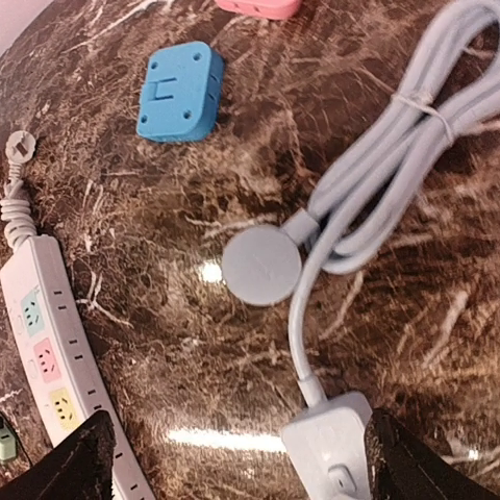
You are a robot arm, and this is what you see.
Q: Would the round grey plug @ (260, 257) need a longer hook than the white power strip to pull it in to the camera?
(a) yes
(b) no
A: b
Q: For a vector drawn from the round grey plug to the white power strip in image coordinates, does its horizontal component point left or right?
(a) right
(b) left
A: b
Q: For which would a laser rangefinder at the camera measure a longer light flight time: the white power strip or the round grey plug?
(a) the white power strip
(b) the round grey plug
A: a
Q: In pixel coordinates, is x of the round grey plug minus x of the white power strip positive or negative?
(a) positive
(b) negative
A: a
